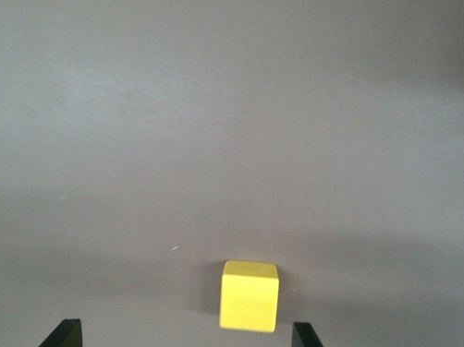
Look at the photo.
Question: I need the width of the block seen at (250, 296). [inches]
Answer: 2.0 inches

